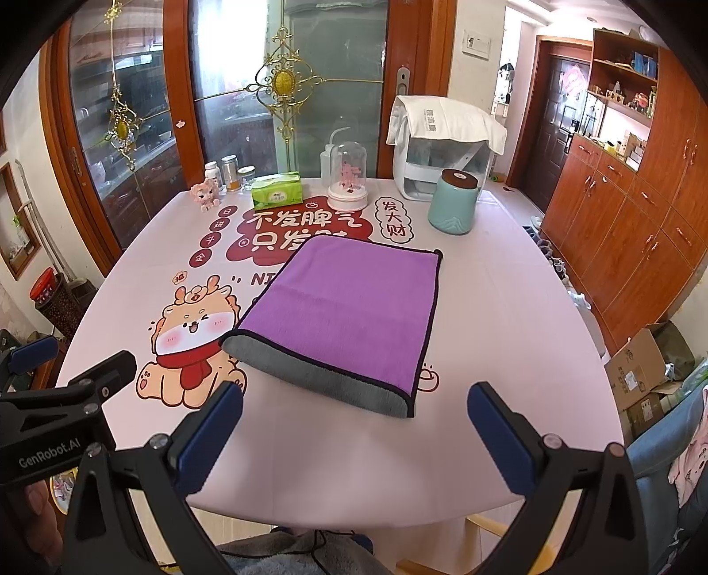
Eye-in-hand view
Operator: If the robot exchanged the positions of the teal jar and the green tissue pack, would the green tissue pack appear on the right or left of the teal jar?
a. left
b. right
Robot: b. right
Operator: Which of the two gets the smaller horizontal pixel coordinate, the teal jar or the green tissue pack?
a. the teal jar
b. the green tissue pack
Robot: b. the green tissue pack
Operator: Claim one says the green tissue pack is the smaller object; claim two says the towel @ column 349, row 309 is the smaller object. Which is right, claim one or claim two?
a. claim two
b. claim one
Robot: b. claim one
